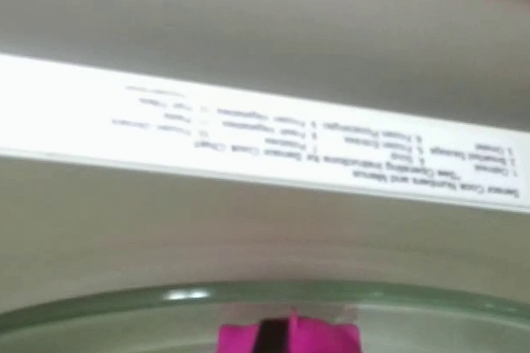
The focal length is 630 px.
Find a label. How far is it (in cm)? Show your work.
Pixel: (248, 133)
Opposite edges: (111, 114), (519, 170)
Span in pixels = sqrt((519 - 111)^2 + (170 - 114)^2) = 412 px
Real span ≈ 12.1 cm
Distance from the camera = focal length * real span / span in pixels = 630 * 12.1 / 412 = 18.5 cm
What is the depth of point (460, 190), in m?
0.189
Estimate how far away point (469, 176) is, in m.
0.193
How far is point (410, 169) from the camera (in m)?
0.188
